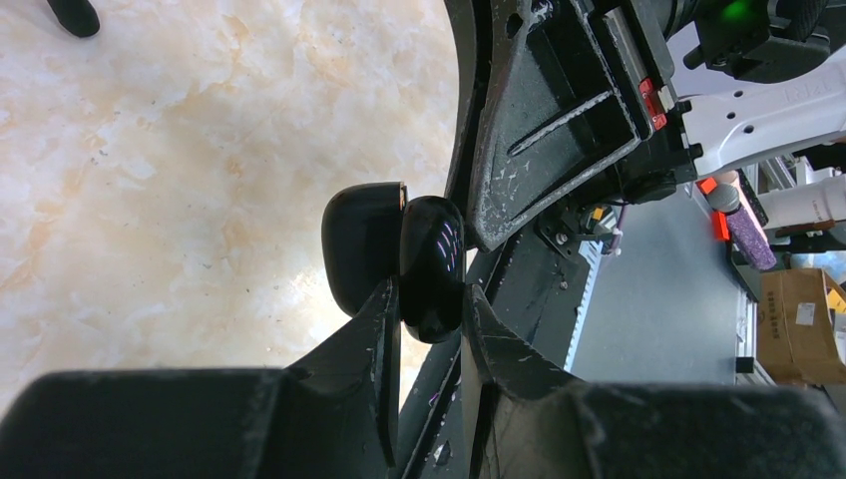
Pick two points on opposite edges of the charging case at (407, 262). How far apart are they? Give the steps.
Physical size: about 4.8 cm
Opposite edges: (325, 262), (465, 262)
Apparent size = 465 - 325 = 140 px
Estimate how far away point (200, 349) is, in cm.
26.2
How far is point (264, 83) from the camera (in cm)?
32.8
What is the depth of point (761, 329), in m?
2.710
